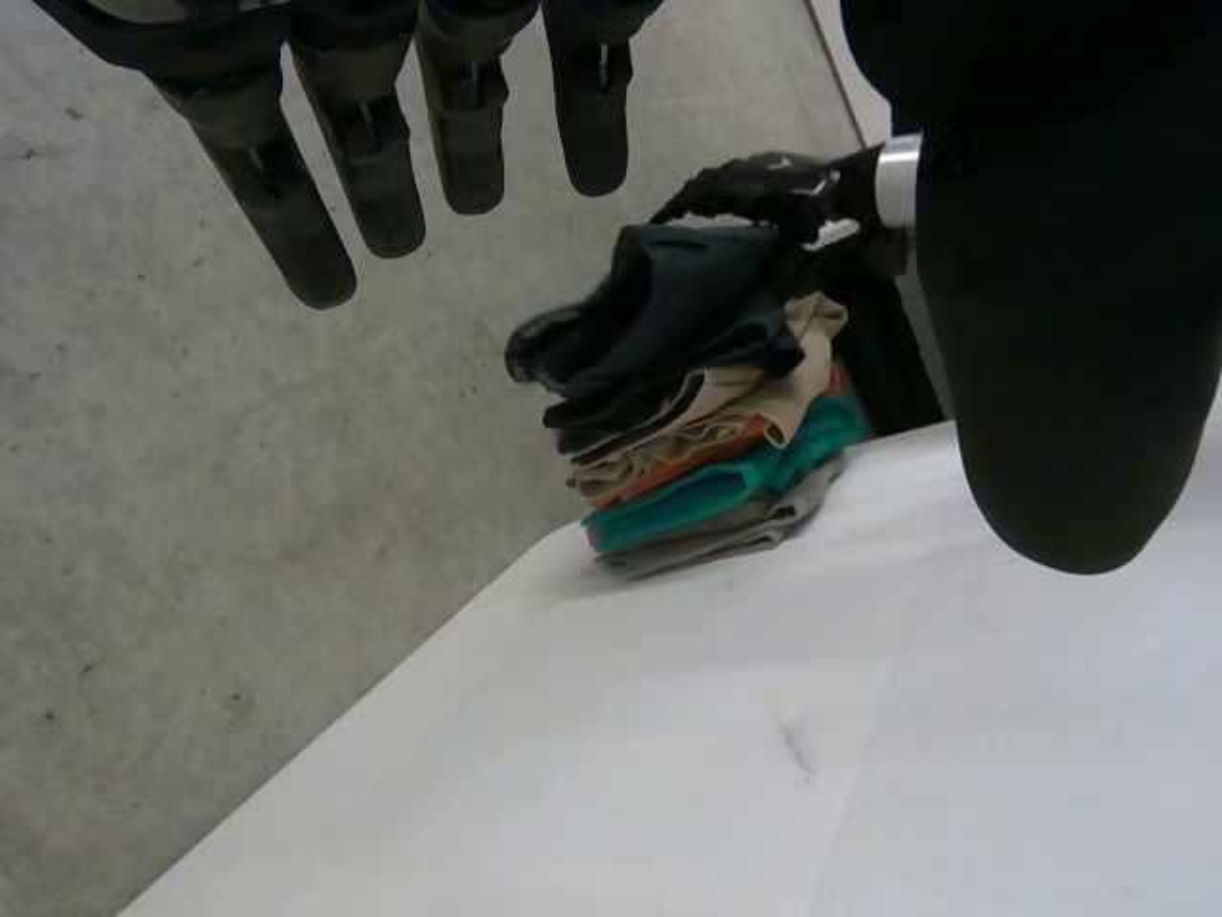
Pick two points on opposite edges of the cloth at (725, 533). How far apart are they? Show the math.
True size ~ 19.0 cm
Edge pixels: (629, 576), (828, 489)
Apparent size = sqrt((828 - 629)**2 + (576 - 489)**2) = 217 px
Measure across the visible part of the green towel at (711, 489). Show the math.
True size ~ 26.9 cm
Edge pixels: (595, 549), (857, 415)
Apparent size = sqrt((857 - 595)**2 + (549 - 415)**2) = 294 px
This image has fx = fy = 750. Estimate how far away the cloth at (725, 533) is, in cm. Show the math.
Distance from the camera = focal length * true size / apparent size = 750 * 19.0 / 217 = 65.7 cm
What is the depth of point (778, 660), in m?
0.45
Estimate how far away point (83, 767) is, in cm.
56.5
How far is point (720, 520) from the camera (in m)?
0.60
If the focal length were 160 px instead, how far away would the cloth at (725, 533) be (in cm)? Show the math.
Distance from the camera = focal length * true size / apparent size = 160 * 19.0 / 217 = 14.0 cm
